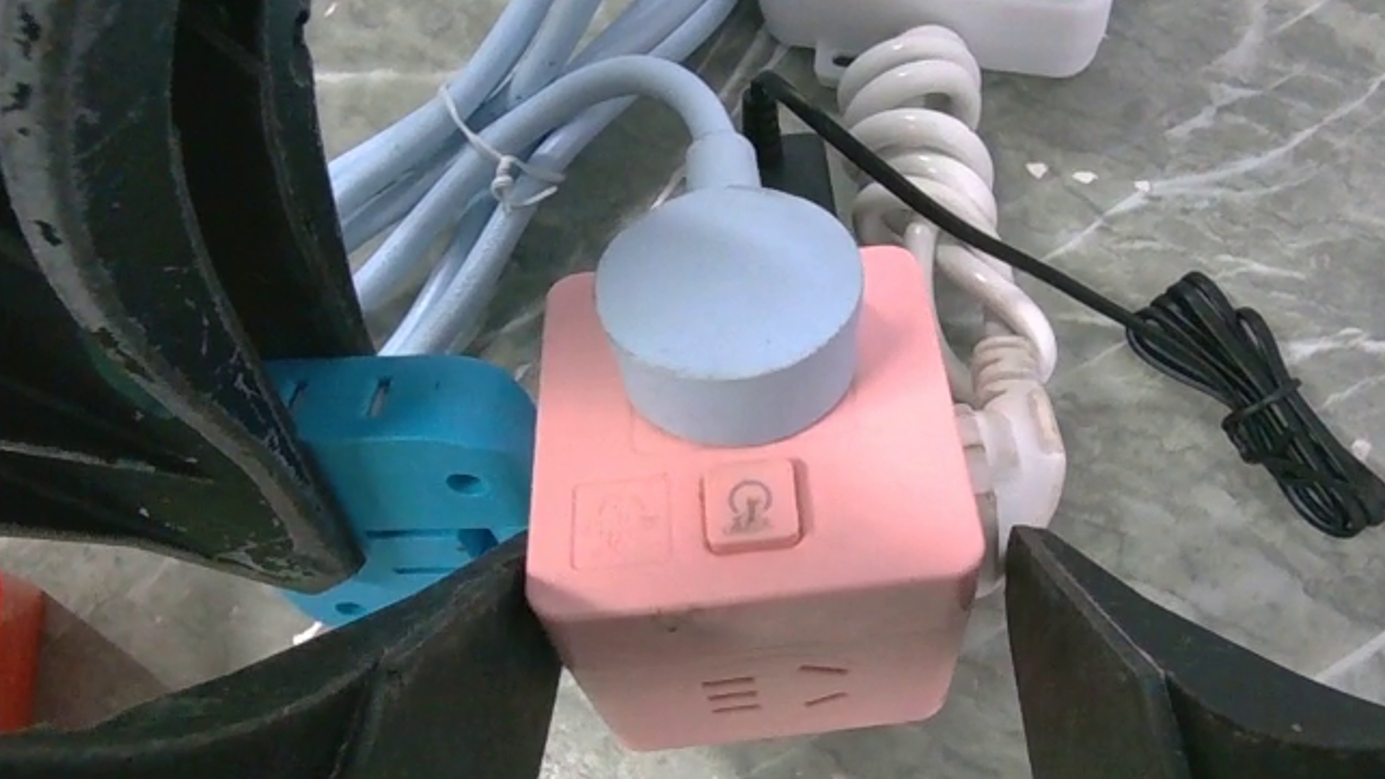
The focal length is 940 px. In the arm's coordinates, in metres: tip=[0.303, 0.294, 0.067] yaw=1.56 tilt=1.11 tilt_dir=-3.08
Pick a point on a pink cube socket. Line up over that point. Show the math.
Pink cube socket: at (753, 575)
Spot straight below the gripper: (794, 549)
Error right in the picture ≈ 0.000 m
Error up in the picture ≈ -0.007 m
Picture right, in the arm's axes = (cos(yaw), sin(yaw)) = (cos(1.56), sin(1.56)) = (0.011, 1.000)
Picture up, in the arm's axes = (-sin(yaw), cos(yaw)) = (-1.000, 0.011)
Move = error right * picture right + error up * picture up = 0.000 * (0.011, 1.000) + (-0.007) * (-1.000, 0.011) = (0.007, 0.000) m
New position = tip + move = (0.303, 0.294) + (0.007, 0.000) = (0.310, 0.294) m
Length of the move = sqrt(0.007^2 + 0.000^2) = 0.007 m
Lined up already (within 0.02 m)? 0.007 < 0.02, so yes
